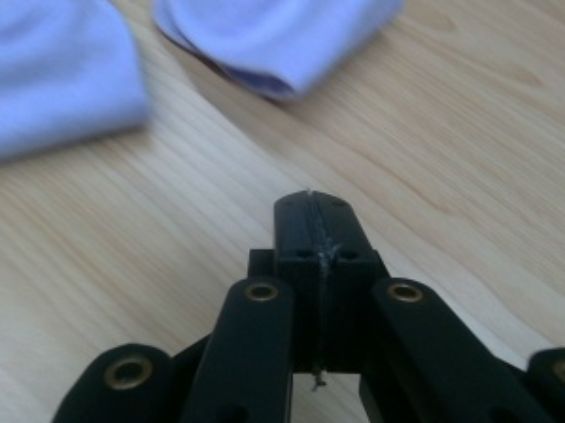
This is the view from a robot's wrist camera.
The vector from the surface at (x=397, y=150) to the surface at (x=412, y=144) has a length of 8 mm.
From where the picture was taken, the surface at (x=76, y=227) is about 133 mm away.
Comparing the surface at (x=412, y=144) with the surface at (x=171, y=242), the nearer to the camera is the surface at (x=171, y=242).
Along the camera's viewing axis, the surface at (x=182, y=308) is 130 mm out.
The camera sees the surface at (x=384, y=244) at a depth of 152 mm.
